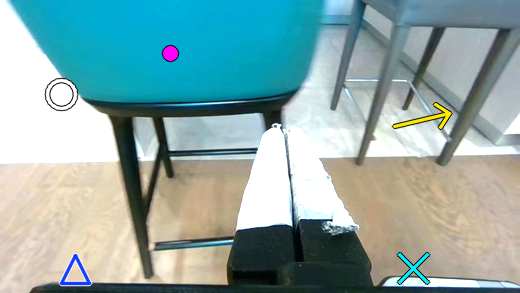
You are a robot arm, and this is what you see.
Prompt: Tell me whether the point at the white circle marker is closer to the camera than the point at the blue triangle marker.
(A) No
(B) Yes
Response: A

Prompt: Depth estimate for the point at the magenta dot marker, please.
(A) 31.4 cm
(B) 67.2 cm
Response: A

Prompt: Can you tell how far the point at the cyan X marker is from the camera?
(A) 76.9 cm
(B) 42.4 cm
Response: A

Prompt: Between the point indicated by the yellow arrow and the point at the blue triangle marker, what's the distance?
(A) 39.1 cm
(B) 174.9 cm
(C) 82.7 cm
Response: B

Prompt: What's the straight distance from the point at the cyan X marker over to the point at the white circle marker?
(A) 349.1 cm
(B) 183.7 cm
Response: B

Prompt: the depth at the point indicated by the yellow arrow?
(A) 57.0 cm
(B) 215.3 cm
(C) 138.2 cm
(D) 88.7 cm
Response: C

